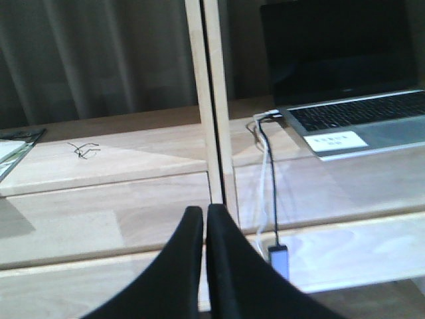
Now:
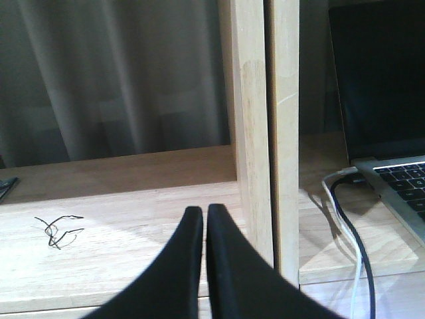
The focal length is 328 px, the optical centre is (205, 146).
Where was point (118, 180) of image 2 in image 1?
[119, 127]
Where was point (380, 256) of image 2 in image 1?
[279, 148]
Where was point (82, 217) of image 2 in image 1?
[98, 145]
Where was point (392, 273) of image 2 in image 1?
[285, 157]
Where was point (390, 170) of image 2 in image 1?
[298, 110]
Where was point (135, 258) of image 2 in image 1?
[135, 159]
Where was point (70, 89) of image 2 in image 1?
[80, 67]
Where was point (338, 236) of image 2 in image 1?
[257, 142]
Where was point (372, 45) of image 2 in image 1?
[289, 30]
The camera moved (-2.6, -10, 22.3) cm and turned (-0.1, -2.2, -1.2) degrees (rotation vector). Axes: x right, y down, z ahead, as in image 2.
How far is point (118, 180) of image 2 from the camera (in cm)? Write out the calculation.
Same point in image 1: (119, 127)
Lens distortion: small
Without the rotation = (119, 127) rotated by (0.1, 2.2, 1.2) degrees = (133, 125)
Shift in y = 125 - 180 = -55 px
Pixels from centre = 125 - 146 = -21 px
Depth = (focal length · move down - pixels from centre · move ahead) / shift = (328 · (-10) - (-21) · 22.3) / (-55) = (-3280 - (-468.3)) / (-55) = -2811.7 / (-55) = 51.1 cm
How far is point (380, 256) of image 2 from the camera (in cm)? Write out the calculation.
Same point in image 1: (279, 148)
Lens distortion: small
Without the rotation = (279, 148) rotated by (0.1, 2.2, 1.2) degrees = (292, 149)
Shift in y = 149 - 256 = -107 px
Pixels from centre = 149 - 146 = 3 px
Depth = (focal length · move down - pixels from centre · move ahead) / shift = (328 · (-10) - 3 · 22.3) / (-107) = (-3280 - 66.9) / (-107) = -3346.9 / (-107) = 31.3 cm
